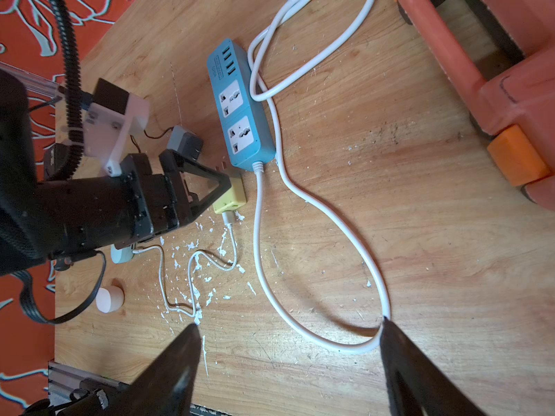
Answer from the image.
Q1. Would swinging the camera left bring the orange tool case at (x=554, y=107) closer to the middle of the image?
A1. no

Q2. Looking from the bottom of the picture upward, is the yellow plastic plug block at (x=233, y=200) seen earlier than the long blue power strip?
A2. yes

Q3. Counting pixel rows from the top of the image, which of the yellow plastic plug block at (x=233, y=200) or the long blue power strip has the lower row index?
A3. the long blue power strip

